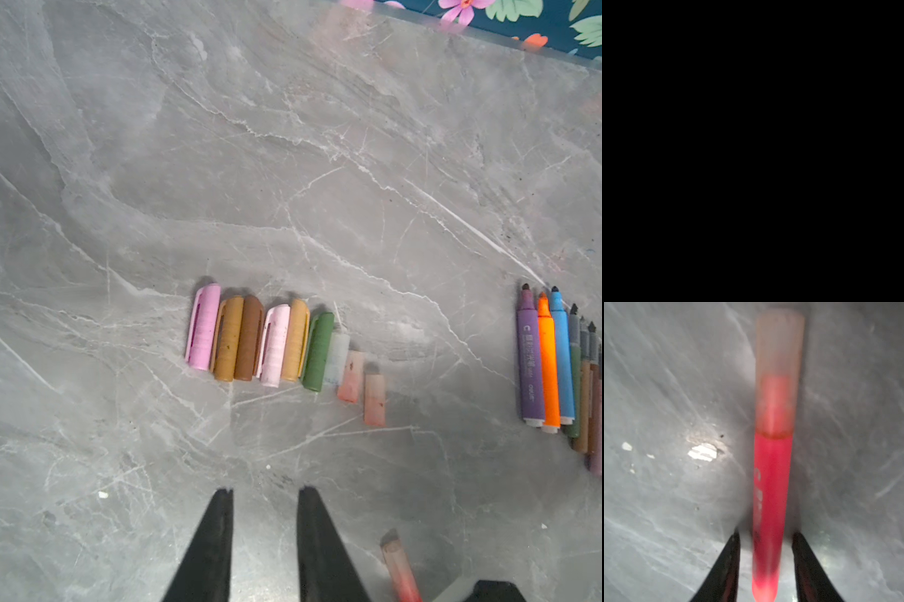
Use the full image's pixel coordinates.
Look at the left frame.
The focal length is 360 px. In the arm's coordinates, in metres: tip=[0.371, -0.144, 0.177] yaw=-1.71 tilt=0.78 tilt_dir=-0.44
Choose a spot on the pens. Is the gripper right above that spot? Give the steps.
Pens: at (568, 379)
Spot straight below the gripper: (196, 450)
Error right in the picture ~ 0.337 m
Error up in the picture ~ 0.048 m
Picture right, in the arm's axes = (cos(yaw), sin(yaw)) = (cos(-1.71), sin(-1.71)) = (-0.139, -0.990)
Picture up, in the arm's axes = (-sin(yaw), cos(yaw)) = (0.990, -0.139)
Move = error right * picture right + error up * picture up = 0.337 * (-0.139, -0.990) + 0.048 * (0.990, -0.139) = (0.001, -0.340) m
Target = tip + move = (0.371, -0.144) + (0.001, -0.340) = (0.372, -0.484) m
Length of the move = sqrt(0.001**2 + (-0.340)**2) = 0.340 m
Lined up (within 0.02 m)? 0.340 >= 0.02, so no
